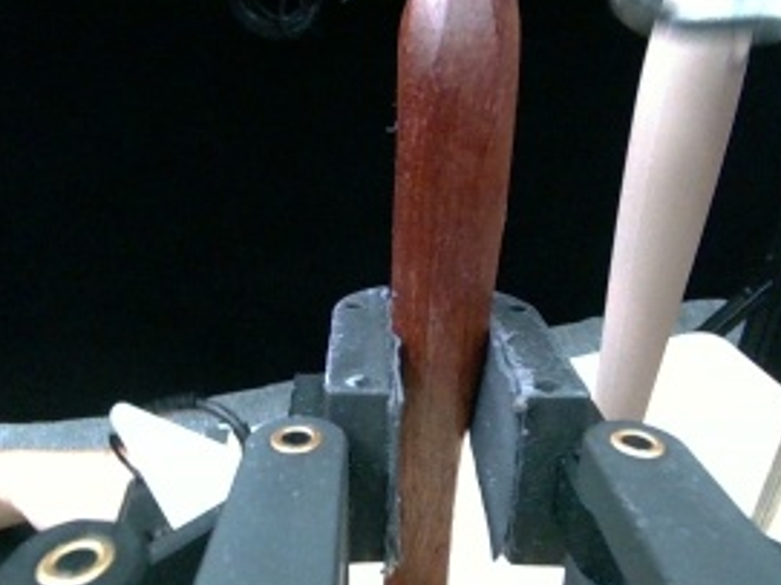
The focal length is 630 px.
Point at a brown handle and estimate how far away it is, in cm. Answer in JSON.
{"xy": [459, 15], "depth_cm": 7.3}
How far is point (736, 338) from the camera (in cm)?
154.8
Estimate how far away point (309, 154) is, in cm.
113.5
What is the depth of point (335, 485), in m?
0.063
